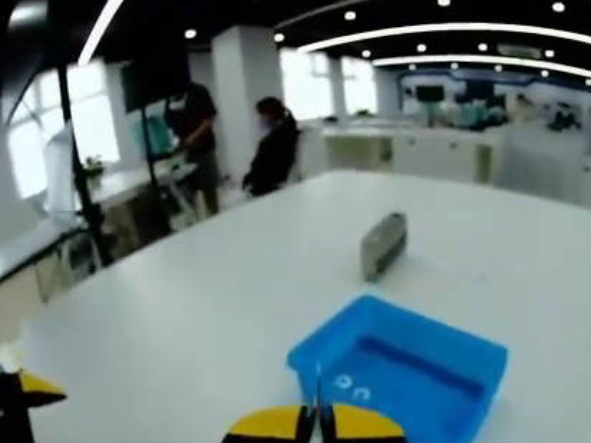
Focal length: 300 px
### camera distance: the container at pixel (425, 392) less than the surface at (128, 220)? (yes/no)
yes

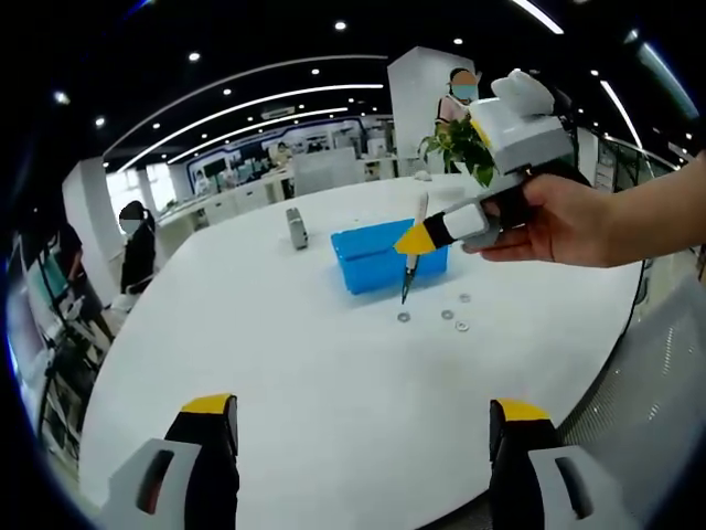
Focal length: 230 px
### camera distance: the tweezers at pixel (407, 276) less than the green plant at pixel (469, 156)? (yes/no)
yes

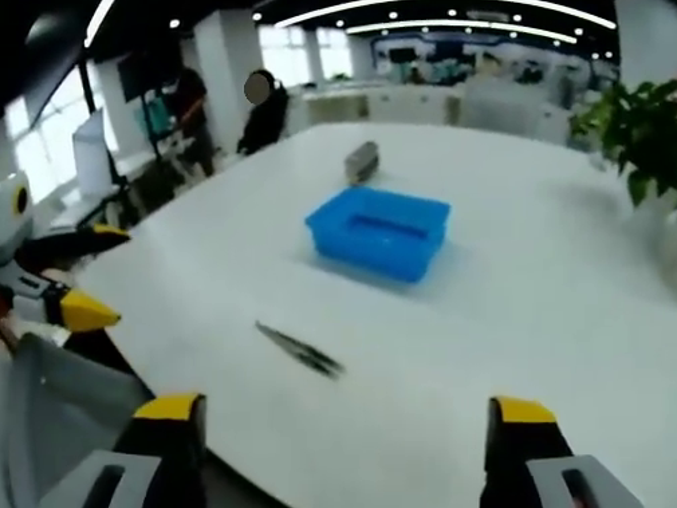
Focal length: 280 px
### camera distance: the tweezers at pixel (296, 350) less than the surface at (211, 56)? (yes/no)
yes

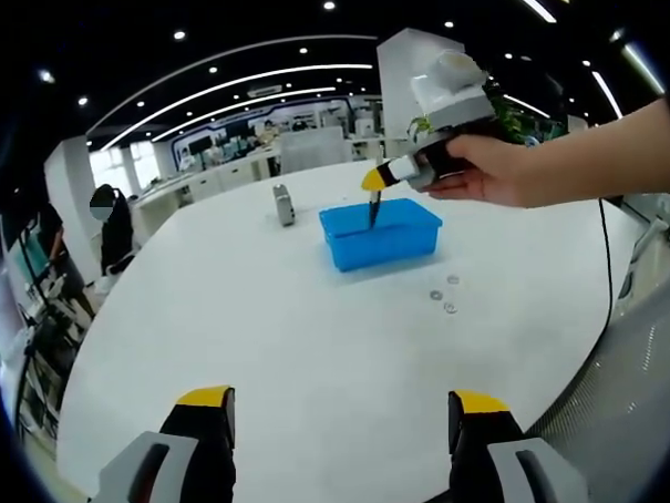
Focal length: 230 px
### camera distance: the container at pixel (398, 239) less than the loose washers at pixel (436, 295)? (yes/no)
no

